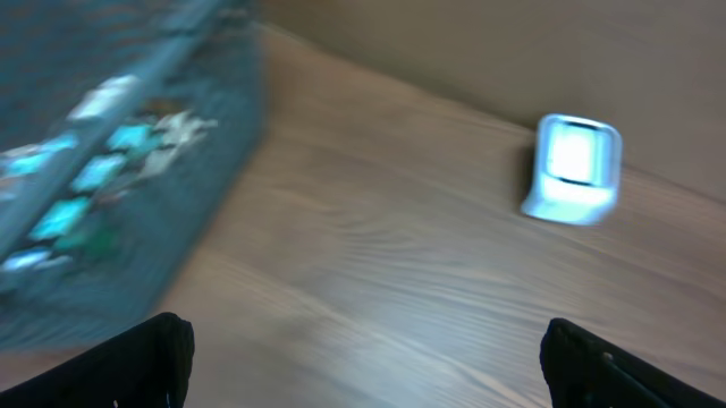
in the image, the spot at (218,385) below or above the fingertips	below
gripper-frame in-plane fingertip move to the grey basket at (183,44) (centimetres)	13 left / 6 up
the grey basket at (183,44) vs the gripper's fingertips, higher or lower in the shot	higher
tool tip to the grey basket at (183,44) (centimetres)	25
